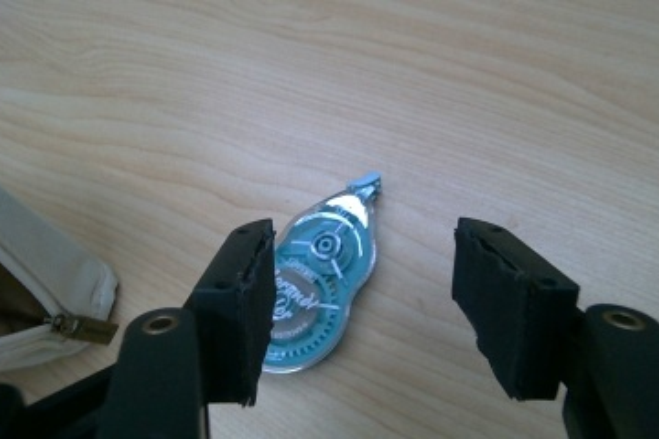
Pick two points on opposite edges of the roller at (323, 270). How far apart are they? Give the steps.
Actual span ≈ 6.8 cm
Edges: (313, 364), (331, 196)
Span in the image = sqrt((331 - 313)^2 + (364 - 196)^2) = 169 px
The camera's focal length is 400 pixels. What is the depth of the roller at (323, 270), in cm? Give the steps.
Distance from the camera = focal length * actual span / span in the image = 400 * 6.8 / 169 = 16.1 cm
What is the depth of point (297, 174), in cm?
19.4
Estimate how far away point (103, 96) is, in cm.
23.3
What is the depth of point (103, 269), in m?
0.177
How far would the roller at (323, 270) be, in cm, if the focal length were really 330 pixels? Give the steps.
Distance from the camera = focal length * actual span / span in the image = 330 * 6.8 / 169 = 13.3 cm
